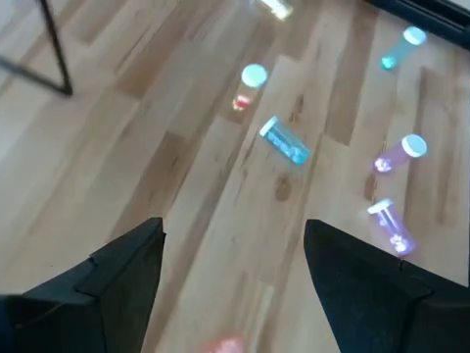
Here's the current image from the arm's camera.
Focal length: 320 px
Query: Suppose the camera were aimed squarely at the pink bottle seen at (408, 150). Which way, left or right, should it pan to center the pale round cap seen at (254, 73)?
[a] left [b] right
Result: a
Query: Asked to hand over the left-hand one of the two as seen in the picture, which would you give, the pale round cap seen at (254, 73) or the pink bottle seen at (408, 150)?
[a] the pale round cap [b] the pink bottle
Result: a
